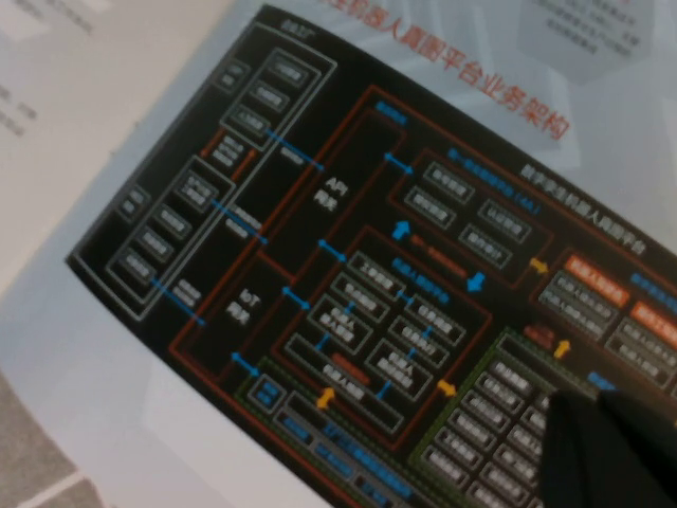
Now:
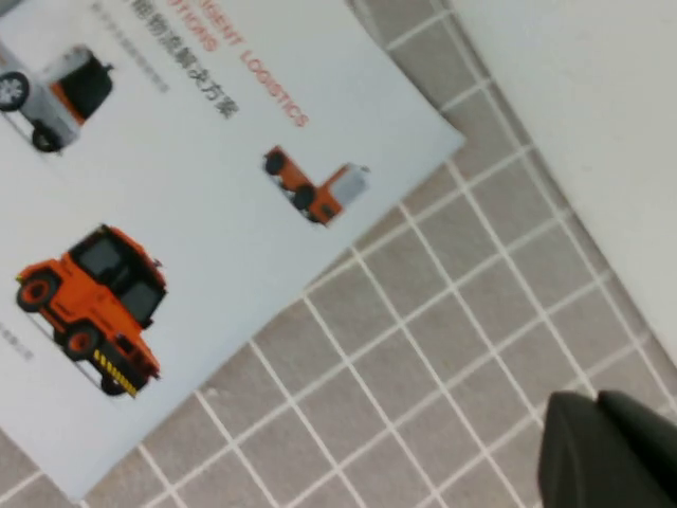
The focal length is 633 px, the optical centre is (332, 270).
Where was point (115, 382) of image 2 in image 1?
out of view
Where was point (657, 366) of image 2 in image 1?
out of view
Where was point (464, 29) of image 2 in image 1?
out of view
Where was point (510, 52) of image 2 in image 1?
out of view
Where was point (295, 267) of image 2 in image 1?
out of view
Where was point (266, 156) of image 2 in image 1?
out of view
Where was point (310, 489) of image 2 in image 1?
out of view
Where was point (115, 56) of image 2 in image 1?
out of view
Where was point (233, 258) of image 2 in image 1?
out of view
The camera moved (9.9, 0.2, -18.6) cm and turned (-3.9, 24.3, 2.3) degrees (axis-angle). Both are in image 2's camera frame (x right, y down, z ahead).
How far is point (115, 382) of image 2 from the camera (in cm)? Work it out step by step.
Match in image 1: out of view, so can't triangulate
Depth: about 34.4 cm
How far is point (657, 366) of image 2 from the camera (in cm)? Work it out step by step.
Match in image 1: out of view, so can't triangulate
Depth: about 42.4 cm
